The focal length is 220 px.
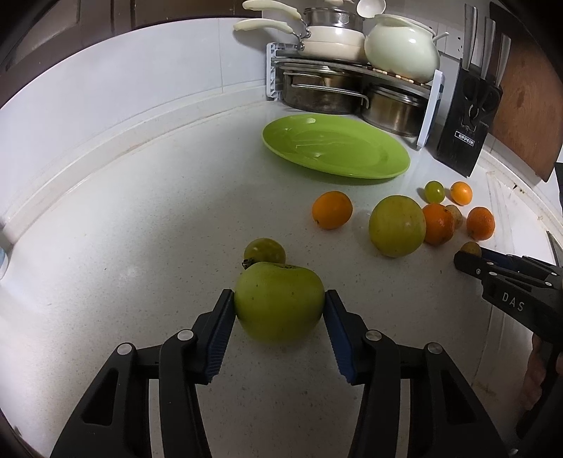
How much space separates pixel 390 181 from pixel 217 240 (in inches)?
8.73

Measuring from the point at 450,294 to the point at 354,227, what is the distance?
11.3 centimetres

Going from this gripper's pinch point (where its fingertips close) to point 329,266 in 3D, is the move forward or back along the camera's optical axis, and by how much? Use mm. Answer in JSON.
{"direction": "forward", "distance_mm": 35}

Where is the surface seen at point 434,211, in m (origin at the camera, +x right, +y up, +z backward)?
(0.144, 0.026, -0.164)

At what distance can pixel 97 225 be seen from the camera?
0.632ft

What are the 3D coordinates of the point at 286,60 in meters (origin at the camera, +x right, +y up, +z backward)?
(0.016, 0.406, -0.369)

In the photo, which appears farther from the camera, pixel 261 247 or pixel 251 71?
pixel 251 71

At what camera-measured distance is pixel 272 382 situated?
0.11 meters

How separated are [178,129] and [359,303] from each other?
17.35 inches

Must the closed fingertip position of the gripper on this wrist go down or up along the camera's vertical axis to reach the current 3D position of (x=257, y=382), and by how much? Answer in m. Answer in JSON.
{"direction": "down", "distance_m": 0.051}

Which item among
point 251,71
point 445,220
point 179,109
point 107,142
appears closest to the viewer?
point 445,220

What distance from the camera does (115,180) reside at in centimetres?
25.5

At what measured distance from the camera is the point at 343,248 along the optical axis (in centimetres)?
17.6

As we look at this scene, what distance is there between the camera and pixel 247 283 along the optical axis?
0.343ft

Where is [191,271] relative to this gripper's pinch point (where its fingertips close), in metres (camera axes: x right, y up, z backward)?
(-0.069, 0.009, -0.029)

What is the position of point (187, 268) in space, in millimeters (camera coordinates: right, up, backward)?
(-74, -23, -161)

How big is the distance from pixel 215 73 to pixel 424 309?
1.800ft

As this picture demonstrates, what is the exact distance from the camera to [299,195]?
22.2 cm

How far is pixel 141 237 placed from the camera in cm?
18.1

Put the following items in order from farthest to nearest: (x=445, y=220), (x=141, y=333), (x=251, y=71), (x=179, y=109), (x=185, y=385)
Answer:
(x=251, y=71) → (x=179, y=109) → (x=445, y=220) → (x=141, y=333) → (x=185, y=385)

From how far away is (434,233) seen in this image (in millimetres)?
163

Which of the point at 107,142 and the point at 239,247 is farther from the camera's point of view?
the point at 107,142

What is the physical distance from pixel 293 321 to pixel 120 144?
428 mm

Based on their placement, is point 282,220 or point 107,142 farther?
point 107,142

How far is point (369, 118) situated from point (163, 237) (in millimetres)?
455

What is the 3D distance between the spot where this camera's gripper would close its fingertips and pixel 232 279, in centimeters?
4.3

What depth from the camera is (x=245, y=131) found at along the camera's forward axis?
13.35 inches
